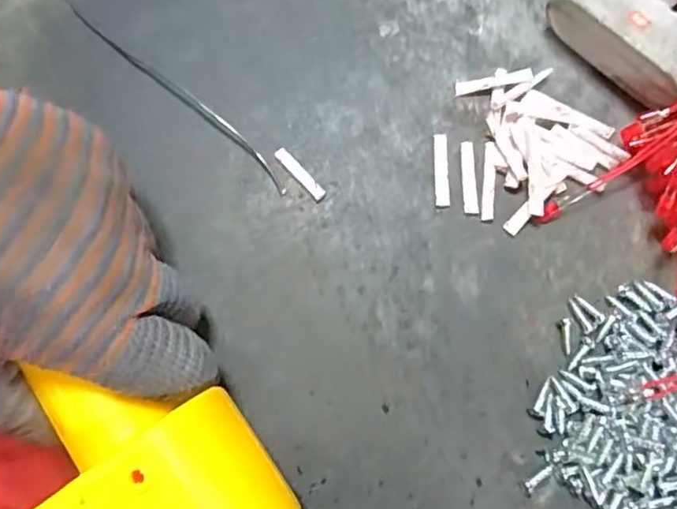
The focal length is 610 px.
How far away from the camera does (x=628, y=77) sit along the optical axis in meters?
0.23

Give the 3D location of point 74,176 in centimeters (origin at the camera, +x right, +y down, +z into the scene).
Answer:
(-7.6, -2.3, 18.1)

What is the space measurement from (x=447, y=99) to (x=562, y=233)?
71 millimetres

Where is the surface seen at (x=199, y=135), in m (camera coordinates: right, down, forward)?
(-0.056, -0.048, 0.247)

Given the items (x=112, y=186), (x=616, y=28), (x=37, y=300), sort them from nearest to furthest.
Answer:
(x=37, y=300), (x=112, y=186), (x=616, y=28)

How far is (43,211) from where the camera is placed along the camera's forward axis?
171 millimetres

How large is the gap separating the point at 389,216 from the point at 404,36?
77 millimetres

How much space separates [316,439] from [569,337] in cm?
9.9

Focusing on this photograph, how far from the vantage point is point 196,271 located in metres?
0.24

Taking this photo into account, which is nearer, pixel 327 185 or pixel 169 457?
pixel 169 457

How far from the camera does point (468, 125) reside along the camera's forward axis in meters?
0.24

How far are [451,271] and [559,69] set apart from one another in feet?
0.32

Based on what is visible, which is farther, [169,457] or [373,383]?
[373,383]

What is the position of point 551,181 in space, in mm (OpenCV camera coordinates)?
(82, -28, 226)

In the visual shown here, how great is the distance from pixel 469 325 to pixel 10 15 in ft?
0.75

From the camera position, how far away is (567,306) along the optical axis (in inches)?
8.82

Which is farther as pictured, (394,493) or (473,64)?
(473,64)

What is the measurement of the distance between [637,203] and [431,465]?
12.8cm

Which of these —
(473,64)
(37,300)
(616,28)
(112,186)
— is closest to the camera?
(37,300)

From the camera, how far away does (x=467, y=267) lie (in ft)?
0.75

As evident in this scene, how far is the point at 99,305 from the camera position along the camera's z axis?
0.566ft

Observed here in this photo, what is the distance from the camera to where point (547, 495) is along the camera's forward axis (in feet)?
0.70

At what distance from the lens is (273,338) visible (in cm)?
23.3
